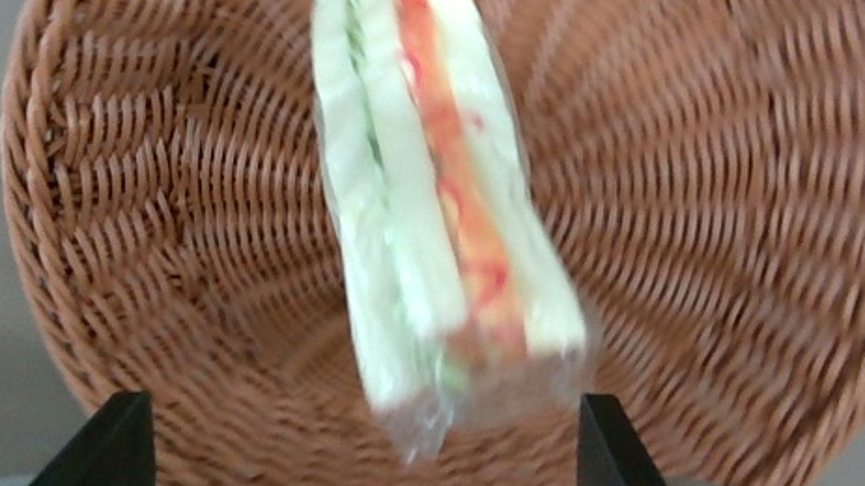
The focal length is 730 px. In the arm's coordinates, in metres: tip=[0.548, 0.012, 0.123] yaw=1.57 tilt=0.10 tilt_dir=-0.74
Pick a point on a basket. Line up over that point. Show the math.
Basket: pixel (142, 51)
Spot straight below the gripper: (371, 404)
Offset right in the image ≈ -0.088 m
Offset up in the image ≈ 0.073 m
Image right, in the arm's axes = (cos(yaw), sin(yaw)) = (cos(1.57), sin(1.57)) = (0.001, 1.000)
Image up, in the arm's axes = (-sin(yaw), cos(yaw)) = (-1.000, 0.001)
Move = offset right * image right + offset up * image up = -0.088 * (0.001, 1.000) + 0.073 * (-1.000, 0.001) = (-0.073, -0.088) m
New position = tip + move = (0.548, 0.012) + (-0.073, -0.088) = (0.475, -0.076) m
Distance to move = sqrt((-0.073)^2 + (-0.088)^2) = 0.114 m
Already lined up (within 0.02 m)? 0.114 >= 0.02, so no
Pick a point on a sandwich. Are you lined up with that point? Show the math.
Sandwich: pixel (439, 182)
Spot straight below the gripper: (371, 404)
Offset right in the image ≈ 0.015 m
Offset up in the image ≈ 0.047 m
Image right, in the arm's axes = (cos(yaw), sin(yaw)) = (cos(1.57), sin(1.57)) = (0.001, 1.000)
Image up, in the arm's axes = (-sin(yaw), cos(yaw)) = (-1.000, 0.001)
Move = offset right * image right + offset up * image up = 0.015 * (0.001, 1.000) + 0.047 * (-1.000, 0.001) = (-0.047, 0.015) m
New position = tip + move = (0.548, 0.012) + (-0.047, 0.015) = (0.501, 0.027) m
Distance to move = sqrt((-0.047)^2 + 0.015^2) = 0.049 m
Lined up (within 0.02 m)? 0.049 >= 0.02, so no
